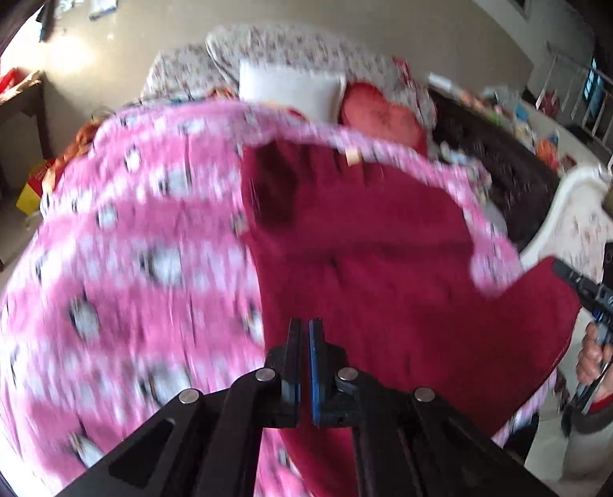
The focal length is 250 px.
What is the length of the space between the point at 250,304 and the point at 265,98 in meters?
0.773

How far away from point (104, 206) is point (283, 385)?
328mm

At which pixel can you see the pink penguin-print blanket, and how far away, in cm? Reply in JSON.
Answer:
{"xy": [139, 252], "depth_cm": 23.0}

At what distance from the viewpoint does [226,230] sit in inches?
11.85

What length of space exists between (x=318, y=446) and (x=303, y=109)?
2.951 ft

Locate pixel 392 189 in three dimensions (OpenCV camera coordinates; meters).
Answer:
(0.145, -0.101, 0.391)

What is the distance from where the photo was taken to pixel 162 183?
30.3 centimetres

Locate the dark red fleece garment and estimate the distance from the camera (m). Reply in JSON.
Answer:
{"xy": [387, 279], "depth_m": 0.302}

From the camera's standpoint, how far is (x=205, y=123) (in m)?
0.365

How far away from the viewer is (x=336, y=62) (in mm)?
815

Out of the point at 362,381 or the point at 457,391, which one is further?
the point at 457,391

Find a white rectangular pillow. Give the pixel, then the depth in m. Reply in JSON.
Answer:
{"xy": [291, 89], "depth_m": 0.746}

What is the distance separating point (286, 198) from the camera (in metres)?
0.317

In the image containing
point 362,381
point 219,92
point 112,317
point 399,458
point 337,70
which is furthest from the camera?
point 337,70

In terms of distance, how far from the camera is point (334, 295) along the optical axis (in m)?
0.272

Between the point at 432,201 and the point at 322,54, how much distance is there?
2.760 ft

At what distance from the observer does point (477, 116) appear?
36.04 inches

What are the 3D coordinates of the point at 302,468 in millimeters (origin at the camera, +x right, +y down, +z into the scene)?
(-4, 185, 146)

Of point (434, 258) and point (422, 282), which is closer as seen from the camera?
point (422, 282)

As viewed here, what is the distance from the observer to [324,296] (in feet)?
0.877
